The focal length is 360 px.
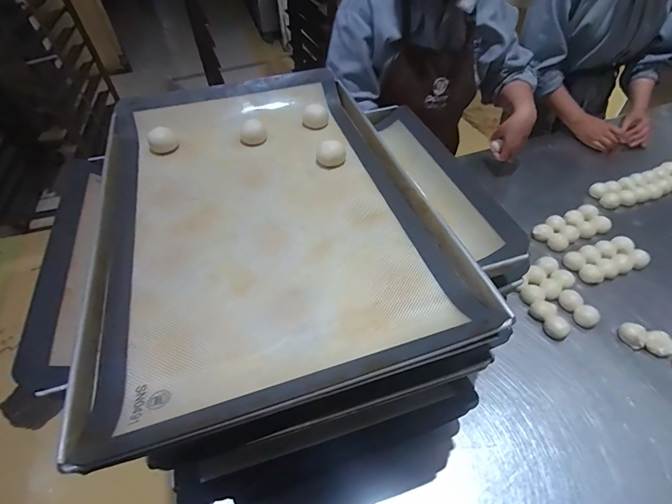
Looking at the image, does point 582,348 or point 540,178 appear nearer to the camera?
point 582,348

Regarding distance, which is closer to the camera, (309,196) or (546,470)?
(309,196)

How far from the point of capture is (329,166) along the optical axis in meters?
0.535

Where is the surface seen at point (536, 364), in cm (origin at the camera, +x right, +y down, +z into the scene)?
(37.1, 20.9, 66.5)

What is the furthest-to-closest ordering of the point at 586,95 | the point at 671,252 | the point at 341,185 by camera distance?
the point at 586,95, the point at 671,252, the point at 341,185

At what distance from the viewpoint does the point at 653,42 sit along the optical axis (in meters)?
1.099

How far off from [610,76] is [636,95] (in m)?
0.137

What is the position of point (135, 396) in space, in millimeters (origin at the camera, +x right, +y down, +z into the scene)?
(-175, 126, 314)

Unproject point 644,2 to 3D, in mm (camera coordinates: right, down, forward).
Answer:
(846, -683, 987)

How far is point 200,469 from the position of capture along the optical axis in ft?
1.308

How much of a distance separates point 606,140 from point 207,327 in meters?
1.253

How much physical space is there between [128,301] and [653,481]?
0.778 meters

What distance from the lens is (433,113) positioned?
3.142 feet

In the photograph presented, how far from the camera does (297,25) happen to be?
228.8 cm

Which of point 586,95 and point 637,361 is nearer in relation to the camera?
point 637,361

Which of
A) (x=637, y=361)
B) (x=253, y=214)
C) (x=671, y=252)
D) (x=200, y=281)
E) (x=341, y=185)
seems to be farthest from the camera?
(x=671, y=252)

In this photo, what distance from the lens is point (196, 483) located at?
397mm

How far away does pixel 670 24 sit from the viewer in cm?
106.3

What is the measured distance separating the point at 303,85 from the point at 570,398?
2.372 feet

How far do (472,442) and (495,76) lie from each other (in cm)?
91.9

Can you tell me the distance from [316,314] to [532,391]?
0.491m

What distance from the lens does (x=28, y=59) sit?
5.871 feet

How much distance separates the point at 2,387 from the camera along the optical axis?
5.234 feet
